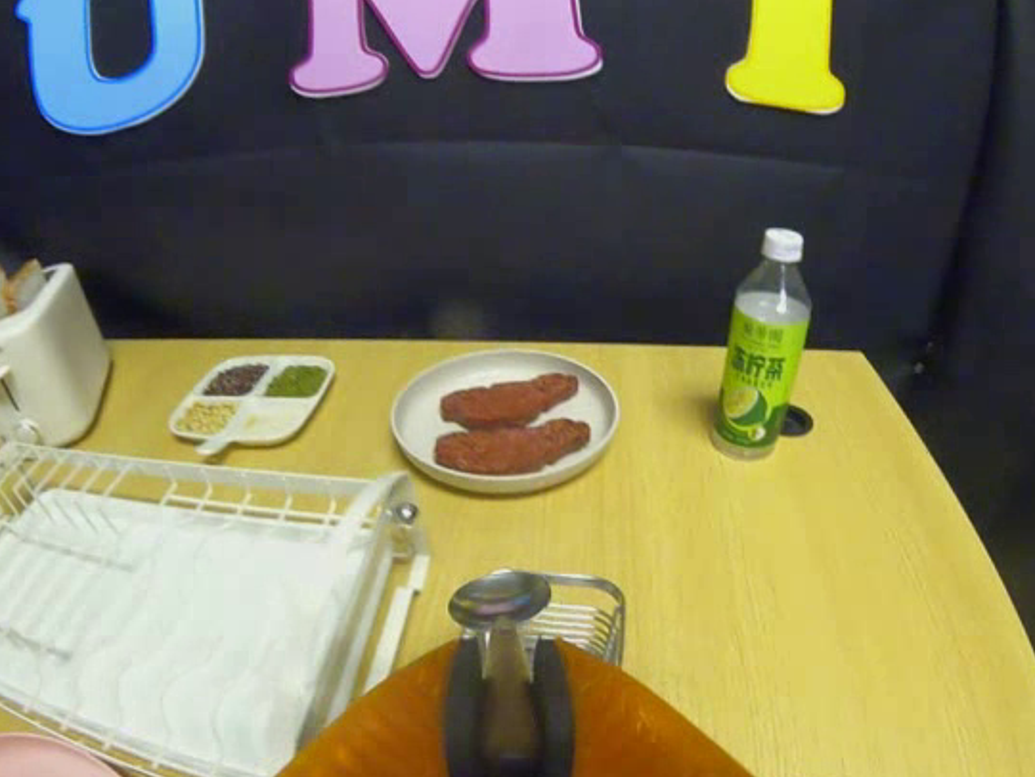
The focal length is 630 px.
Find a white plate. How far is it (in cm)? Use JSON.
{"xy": [419, 427], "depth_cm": 55.8}
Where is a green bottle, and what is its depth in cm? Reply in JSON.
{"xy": [764, 349], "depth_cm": 45.0}
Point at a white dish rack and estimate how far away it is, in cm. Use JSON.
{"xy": [144, 588], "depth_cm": 37.8}
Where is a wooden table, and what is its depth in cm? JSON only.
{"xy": [844, 603], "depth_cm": 36.4}
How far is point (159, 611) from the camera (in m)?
0.361
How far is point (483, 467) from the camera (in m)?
0.495
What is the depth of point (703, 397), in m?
0.595
